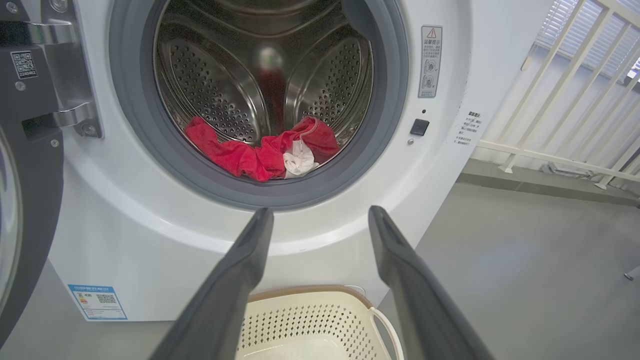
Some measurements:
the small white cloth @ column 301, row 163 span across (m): 0.050
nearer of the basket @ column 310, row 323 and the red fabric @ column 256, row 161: red fabric
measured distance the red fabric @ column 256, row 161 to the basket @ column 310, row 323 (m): 0.329
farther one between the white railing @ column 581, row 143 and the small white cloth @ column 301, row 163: white railing
